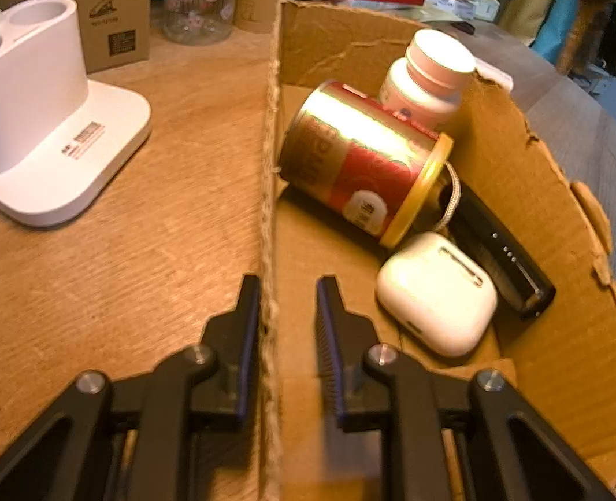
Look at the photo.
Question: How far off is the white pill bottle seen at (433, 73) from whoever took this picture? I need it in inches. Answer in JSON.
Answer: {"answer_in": 5.5}

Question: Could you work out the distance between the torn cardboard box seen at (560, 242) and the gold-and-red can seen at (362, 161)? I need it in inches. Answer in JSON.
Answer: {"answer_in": 3.7}

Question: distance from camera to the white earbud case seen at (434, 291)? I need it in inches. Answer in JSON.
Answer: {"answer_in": 5.3}

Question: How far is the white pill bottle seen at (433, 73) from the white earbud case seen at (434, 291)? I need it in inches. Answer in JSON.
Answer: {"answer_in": 3.8}

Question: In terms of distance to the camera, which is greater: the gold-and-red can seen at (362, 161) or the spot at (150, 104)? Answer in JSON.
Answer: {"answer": "spot at (150, 104)"}

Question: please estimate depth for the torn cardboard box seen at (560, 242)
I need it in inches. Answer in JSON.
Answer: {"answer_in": 4.9}

